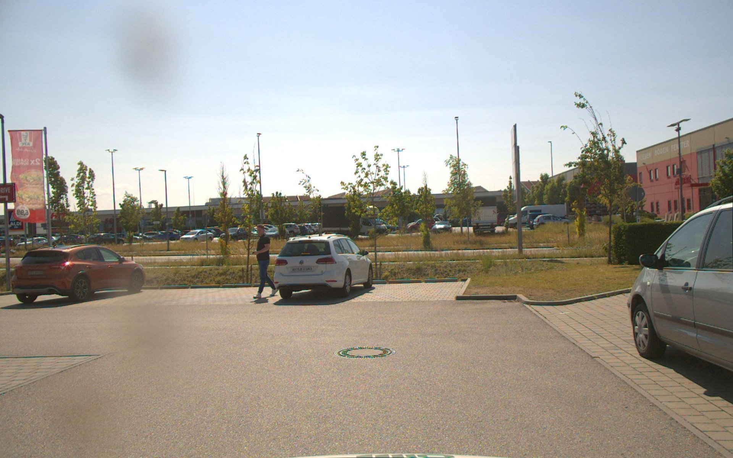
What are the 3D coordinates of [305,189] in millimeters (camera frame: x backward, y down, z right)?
(-54277, -3016, -5844)

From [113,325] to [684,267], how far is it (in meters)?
9.35

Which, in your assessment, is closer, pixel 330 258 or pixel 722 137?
pixel 330 258

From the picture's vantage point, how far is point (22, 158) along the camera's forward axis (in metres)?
27.5

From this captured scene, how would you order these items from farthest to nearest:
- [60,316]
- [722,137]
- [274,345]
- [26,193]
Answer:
[722,137]
[26,193]
[60,316]
[274,345]

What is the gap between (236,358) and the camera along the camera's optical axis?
7.49 m

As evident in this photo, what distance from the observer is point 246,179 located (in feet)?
79.6

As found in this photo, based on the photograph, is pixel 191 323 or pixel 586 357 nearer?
pixel 586 357

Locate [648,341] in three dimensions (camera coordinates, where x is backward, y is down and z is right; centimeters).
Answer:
(-714, 128, 319)

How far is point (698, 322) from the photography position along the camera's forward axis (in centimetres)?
583

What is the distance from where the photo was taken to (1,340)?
32.4ft

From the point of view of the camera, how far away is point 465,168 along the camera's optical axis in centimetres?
5218

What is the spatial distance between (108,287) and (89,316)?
5.58 m

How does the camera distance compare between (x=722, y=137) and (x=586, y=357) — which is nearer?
(x=586, y=357)

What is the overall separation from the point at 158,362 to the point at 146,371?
505mm

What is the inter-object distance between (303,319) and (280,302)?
330 cm

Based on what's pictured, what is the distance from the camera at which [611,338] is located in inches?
327

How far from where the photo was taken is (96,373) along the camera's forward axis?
6861mm

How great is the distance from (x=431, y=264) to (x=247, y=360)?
1977 cm

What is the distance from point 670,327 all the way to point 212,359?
523 cm

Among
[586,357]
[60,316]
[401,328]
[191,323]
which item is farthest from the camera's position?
[60,316]

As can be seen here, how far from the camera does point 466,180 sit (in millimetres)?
52086

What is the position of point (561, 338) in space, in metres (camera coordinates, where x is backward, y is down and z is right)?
(-8.43, 1.47, 2.58)
